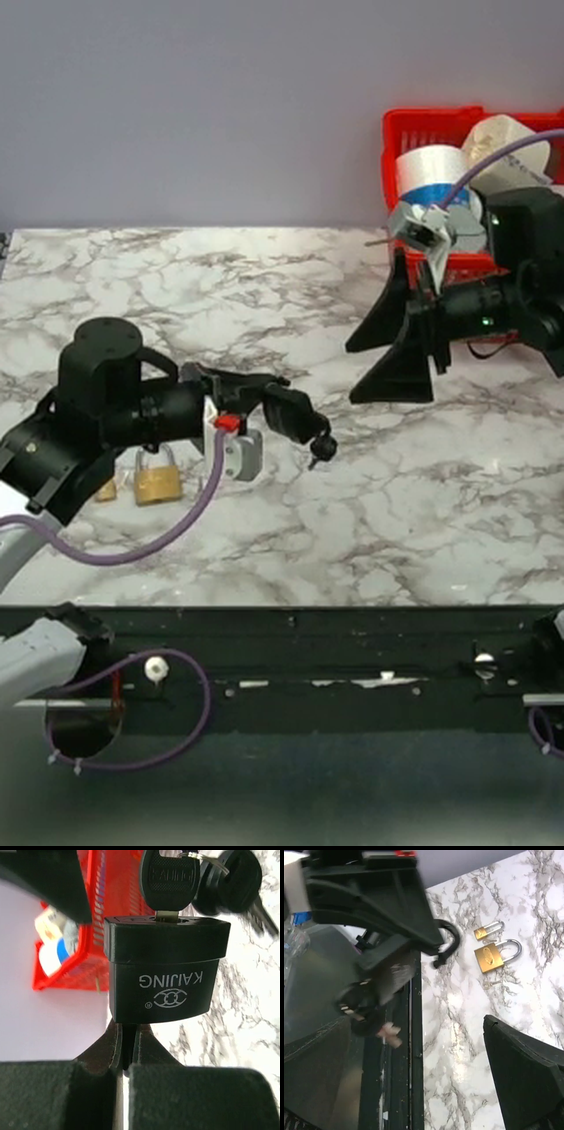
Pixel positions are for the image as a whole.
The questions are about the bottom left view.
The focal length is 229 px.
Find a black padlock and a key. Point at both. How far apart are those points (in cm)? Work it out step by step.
Black padlock: pixel (164, 975), depth ≈ 10.0 cm
Key: pixel (168, 875), depth ≈ 9.2 cm
Offset in the image plane ≈ 4.0 cm
Depth offset = 10.0 − 9.2 = 0.8 cm
Total distance = √(offset in the image plane² + depth offset²) = √(4.0² + 0.8²) = 4.1 cm
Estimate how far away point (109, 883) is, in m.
0.527
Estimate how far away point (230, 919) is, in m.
0.467
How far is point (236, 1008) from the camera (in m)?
0.424
